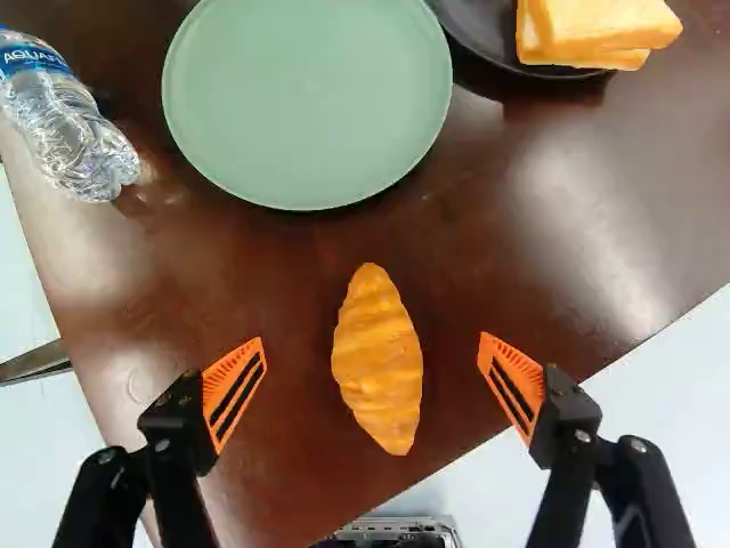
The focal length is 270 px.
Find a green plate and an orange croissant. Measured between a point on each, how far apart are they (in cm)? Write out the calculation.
Green plate: at (302, 103), depth ≈ 24.7 cm
Orange croissant: at (376, 351), depth ≈ 18.7 cm
Difference in the image plane ≈ 22.0 cm
Depth difference = 24.7 − 18.7 = 6.0 cm
Distance = √(difference in the image plane² + depth difference²) = √(22.0² + 6.0²) = 22.8 cm
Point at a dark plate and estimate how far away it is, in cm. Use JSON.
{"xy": [483, 25], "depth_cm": 25.9}
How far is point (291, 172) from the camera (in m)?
0.24
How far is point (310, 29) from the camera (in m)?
0.25
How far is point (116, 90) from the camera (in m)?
0.25
